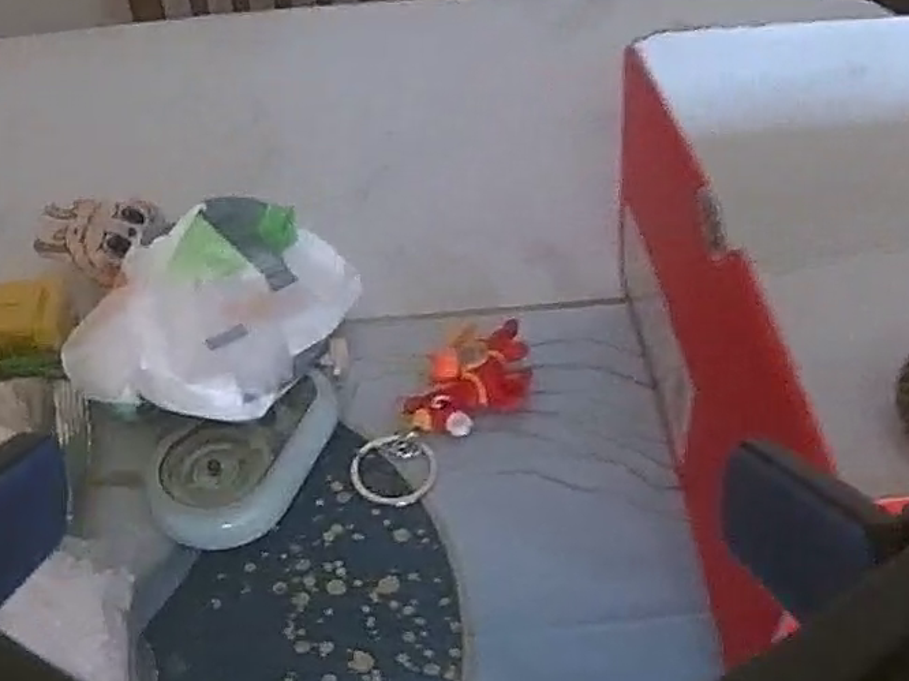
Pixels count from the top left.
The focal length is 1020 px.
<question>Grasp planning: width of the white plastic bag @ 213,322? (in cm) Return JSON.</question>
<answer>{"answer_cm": 7}</answer>
